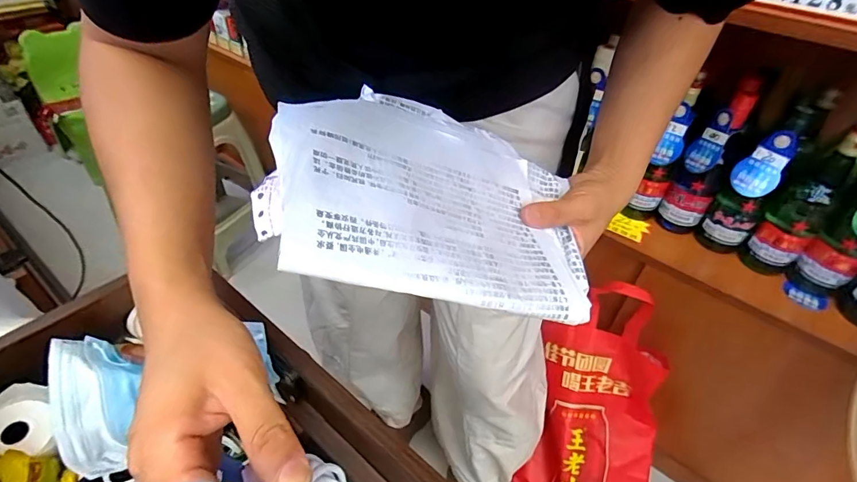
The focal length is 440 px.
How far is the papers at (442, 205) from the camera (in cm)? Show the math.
Endpoints: (251, 198), (582, 260)
Actual span ≈ 23.7 cm
Apparent span = √((582 − 251)² + (260 − 198)²) = 337 px
Distance from the camera = focal length × actual span ÷ apparent span = 440 × 23.7 ÷ 337 = 30.9 cm
